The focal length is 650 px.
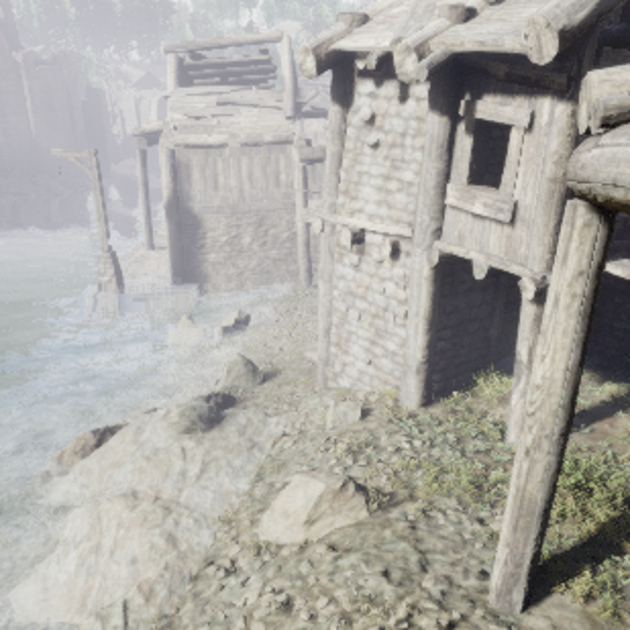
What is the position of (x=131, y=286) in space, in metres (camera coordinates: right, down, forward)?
(-7.05, -0.91, 27.41)

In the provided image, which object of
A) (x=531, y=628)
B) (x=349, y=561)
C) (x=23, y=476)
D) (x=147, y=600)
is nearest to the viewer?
(x=531, y=628)

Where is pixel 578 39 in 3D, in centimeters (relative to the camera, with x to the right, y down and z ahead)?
(331, -337, 829)

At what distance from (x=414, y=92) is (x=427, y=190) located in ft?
5.11

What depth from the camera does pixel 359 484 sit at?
8.73 metres

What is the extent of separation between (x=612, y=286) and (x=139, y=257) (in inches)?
905

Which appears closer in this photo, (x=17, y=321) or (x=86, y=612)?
(x=86, y=612)

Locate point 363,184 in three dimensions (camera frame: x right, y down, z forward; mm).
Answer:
(961, -2273, 12185)

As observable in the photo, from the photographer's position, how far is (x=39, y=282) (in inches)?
1249

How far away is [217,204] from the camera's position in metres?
27.3

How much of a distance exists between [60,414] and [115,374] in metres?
2.70

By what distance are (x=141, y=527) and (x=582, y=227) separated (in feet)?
24.2

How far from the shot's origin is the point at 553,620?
6190mm

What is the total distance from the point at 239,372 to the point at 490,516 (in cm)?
841

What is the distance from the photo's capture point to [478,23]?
9547 millimetres

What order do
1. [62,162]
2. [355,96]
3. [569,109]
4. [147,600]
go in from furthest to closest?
[62,162]
[355,96]
[569,109]
[147,600]

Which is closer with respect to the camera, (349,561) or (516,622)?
(516,622)

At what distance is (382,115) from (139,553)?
315 inches

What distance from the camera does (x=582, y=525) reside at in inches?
309

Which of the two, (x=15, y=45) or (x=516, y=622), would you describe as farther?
(x=15, y=45)

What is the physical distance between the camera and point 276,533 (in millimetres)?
8538

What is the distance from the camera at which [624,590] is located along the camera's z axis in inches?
259

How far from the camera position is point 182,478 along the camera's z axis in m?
10.7
